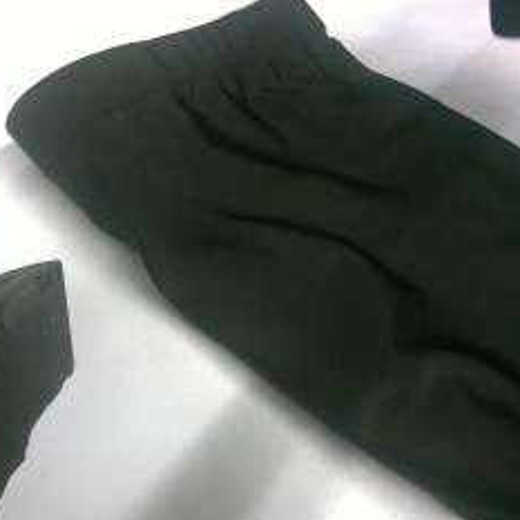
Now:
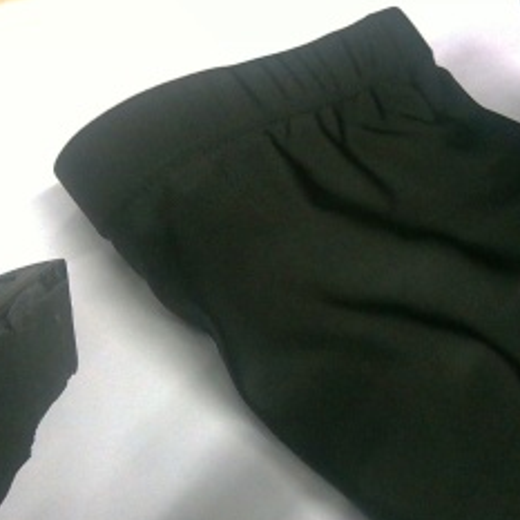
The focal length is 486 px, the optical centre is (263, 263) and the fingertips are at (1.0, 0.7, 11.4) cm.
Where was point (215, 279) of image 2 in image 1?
[134, 202]
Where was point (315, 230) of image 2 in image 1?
[216, 166]
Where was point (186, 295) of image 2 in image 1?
[114, 218]
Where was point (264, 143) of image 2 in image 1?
[171, 100]
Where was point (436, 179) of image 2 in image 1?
[323, 128]
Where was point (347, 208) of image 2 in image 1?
[243, 150]
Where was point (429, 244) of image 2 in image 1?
[313, 177]
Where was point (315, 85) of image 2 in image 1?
[216, 55]
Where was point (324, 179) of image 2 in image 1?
[223, 128]
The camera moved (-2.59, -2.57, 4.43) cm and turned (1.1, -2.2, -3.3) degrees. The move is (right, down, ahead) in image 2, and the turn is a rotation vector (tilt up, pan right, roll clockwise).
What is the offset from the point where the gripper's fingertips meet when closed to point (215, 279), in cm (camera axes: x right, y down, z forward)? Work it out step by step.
In image 1: (134, 202)
Lens distortion: small
With the camera's turn undone = (134, 202) rotated by (-1.1, 2.2, 3.3) degrees = (157, 205)
Disparity in y = 205 - 279 = -74 px
Pixels from centre = 205 - 263 = -58 px
Depth = (focal length × move down - pixels from centre × move ahead) / disparity = (486 × (-2.57) - (-58) × 4.43) / (-74) = (-1249.02 - (-256.94)) / (-74) = -992.08 / (-74) = 13.4 cm
Right of the camera = (x - centre x) × depth / focal length = (215 - 263) × 13.4 / 486 = -1.3 cm
Down from the camera = (y - centre y) × depth / focal length = (279 - 263) × 13.4 / 486 = 0.4 cm
From the fingertips = (right, down, depth) - fingertips = (-1.3, 0.4, 13.4) - (1.0, 0.7, 11.4) = (-2.3, -0.3, 2.0) cm
Between the fingers? no
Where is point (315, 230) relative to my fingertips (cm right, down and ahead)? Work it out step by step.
In image 1: (216, 166)
Lens distortion: small
With the camera's turn undone = (216, 166) rotated by (-1.1, 2.2, 3.3) degrees = (240, 174)
Disparity in x = 240 - 315 = -75 px
Pixels from centre = 240 - 263 = -23 px
Depth = (focal length × move right - pixels from centre × move ahead) / disparity = (486 × (-2.59) - (-23) × 4.43) / (-75) = (-1258.74 - (-101.89)) / (-75) = -1156.85 / (-75) = 15.4 cm
Right of the camera = (x - centre x) × depth / focal length = (315 - 263) × 15.4 / 486 = 1.6 cm
Down from the camera = (y - centre y) × depth / focal length = (230 - 263) × 15.4 / 486 = -1.0 cm
From the fingertips = (right, down, depth) - fingertips = (1.6, -1.0, 15.4) - (1.0, 0.7, 11.4) = (0.6, -1.7, 4.0) cm
Between the fingers? no
